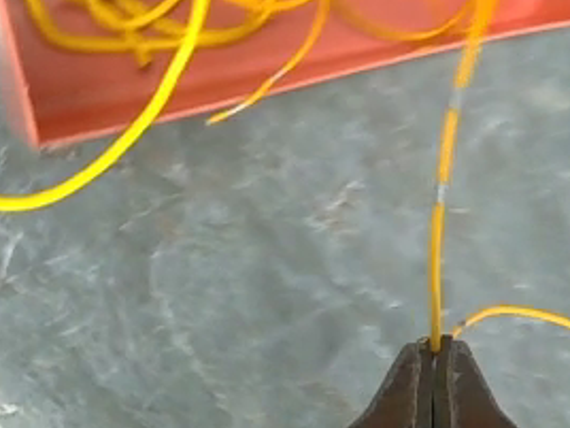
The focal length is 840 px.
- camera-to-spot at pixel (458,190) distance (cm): 31.5
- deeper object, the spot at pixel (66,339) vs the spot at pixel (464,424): spot at pixel (66,339)
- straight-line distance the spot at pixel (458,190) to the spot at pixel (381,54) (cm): 6.1
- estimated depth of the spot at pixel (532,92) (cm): 32.1
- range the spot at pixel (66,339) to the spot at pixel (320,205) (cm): 9.2
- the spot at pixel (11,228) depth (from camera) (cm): 26.1
